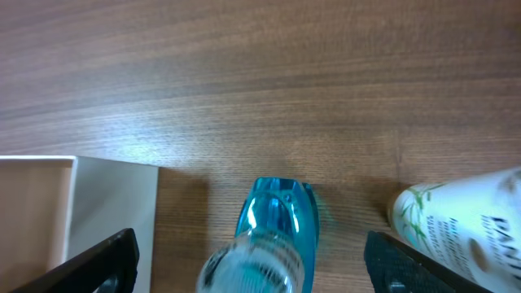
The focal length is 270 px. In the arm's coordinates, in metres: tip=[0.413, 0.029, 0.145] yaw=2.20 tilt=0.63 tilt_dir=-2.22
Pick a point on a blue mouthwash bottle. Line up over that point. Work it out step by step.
Blue mouthwash bottle: pixel (264, 263)
Going straight down, the gripper lands at: (257, 242)
Error right in the picture: about 0.005 m
Error up in the picture: about -0.003 m
Picture right, in the arm's axes = (cos(yaw), sin(yaw)) = (cos(2.20), sin(2.20)) = (-0.589, 0.808)
Picture up, in the arm's axes = (-sin(yaw), cos(yaw)) = (-0.808, -0.589)
Move = error right * picture right + error up * picture up = 0.005 * (-0.589, 0.808) + (-0.003) * (-0.808, -0.589) = (-0.001, 0.006) m
New position = tip + move = (0.413, 0.029) + (-0.001, 0.006) = (0.412, 0.035) m
Distance to move = sqrt((-0.001)^2 + 0.006^2) = 0.006 m
Lined up before the move (within 0.02 m)? 0.006 < 0.02, so yes
